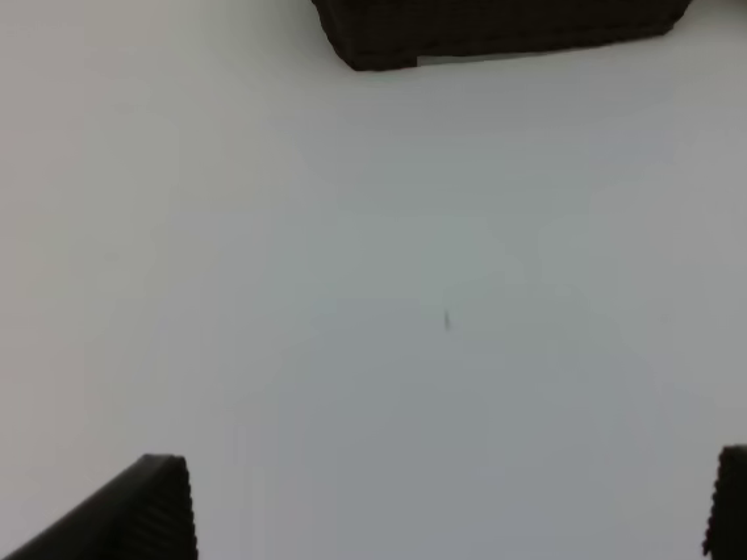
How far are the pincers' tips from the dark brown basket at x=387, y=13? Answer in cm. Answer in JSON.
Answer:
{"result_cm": 39.7}
